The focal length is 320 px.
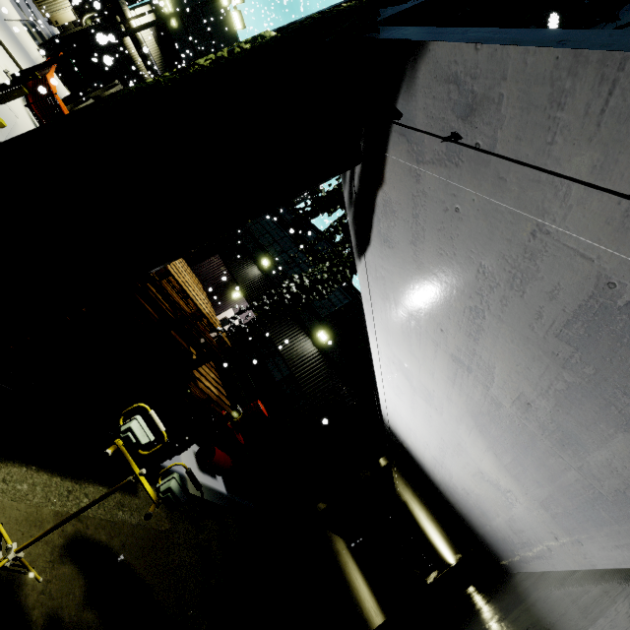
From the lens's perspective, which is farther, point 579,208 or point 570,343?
point 570,343

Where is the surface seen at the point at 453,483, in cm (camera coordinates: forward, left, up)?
(629, -276, -337)

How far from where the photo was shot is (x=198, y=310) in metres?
4.73

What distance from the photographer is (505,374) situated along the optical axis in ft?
9.39

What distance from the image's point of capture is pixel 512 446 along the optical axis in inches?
135

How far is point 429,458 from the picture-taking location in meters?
6.87

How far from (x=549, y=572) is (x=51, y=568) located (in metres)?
6.15

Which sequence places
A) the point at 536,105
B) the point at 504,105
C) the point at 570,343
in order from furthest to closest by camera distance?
the point at 570,343 → the point at 504,105 → the point at 536,105

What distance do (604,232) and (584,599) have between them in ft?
10.9

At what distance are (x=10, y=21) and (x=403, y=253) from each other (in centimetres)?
3027

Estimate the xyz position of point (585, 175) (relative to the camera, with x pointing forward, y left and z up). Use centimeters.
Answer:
(149, -128, 66)

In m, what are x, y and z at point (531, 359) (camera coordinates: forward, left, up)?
(2.47, -1.69, -0.35)

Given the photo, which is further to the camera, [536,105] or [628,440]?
[628,440]

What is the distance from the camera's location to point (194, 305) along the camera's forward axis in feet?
15.8

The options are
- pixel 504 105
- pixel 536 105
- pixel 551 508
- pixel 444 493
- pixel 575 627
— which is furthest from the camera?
pixel 444 493

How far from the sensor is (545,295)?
6.68 ft

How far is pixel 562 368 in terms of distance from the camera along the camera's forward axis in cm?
223

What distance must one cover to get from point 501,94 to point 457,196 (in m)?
0.69

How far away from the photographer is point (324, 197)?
12.2 ft

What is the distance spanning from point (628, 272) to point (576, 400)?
1159mm

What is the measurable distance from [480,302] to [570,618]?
278 centimetres

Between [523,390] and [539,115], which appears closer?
[539,115]

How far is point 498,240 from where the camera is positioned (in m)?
2.14
